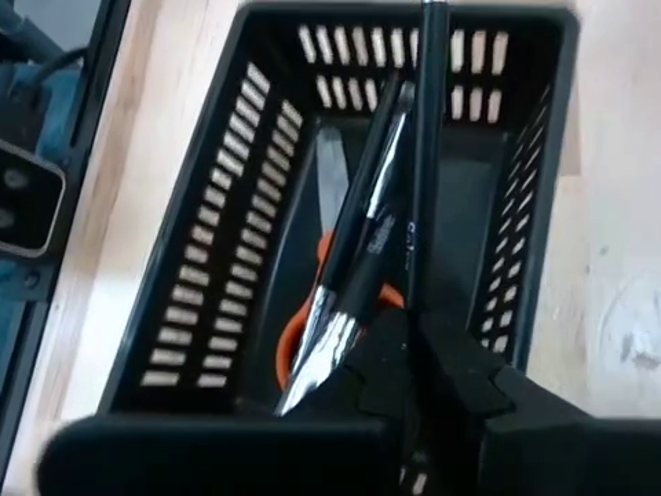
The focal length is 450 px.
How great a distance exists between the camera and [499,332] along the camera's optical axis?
0.391 ft

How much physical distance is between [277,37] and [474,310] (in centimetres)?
12.2

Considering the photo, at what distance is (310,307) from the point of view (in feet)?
0.509

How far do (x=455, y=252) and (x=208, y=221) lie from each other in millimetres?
89

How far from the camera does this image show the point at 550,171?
0.114 m

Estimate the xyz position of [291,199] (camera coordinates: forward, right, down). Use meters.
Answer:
(0.190, -0.016, -0.021)

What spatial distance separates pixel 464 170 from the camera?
6.77 inches

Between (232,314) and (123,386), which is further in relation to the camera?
(232,314)

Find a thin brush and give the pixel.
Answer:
(423, 164)

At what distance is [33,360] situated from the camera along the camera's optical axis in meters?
0.215

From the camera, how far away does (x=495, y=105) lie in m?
0.159

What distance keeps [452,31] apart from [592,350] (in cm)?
11.6

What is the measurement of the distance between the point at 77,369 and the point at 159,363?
8.3 cm

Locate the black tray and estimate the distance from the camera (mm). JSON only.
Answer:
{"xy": [201, 276], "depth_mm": 157}

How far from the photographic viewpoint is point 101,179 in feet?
0.758

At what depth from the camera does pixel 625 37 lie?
0.552 feet

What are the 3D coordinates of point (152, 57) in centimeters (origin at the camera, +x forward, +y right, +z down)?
(24.4, -9.4, -10.1)

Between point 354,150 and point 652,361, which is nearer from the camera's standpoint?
point 652,361

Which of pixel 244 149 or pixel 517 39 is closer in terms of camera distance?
pixel 517 39
